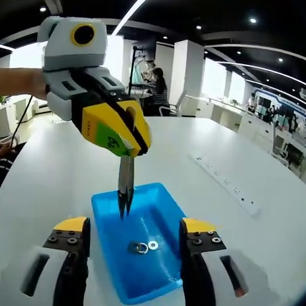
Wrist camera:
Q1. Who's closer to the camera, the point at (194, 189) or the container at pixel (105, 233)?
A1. The container at pixel (105, 233).

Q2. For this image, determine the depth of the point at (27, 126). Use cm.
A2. ~231 cm.

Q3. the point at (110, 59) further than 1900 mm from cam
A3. Yes.

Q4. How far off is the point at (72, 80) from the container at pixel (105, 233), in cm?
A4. ~21 cm.

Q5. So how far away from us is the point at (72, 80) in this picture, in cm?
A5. ~10 cm.

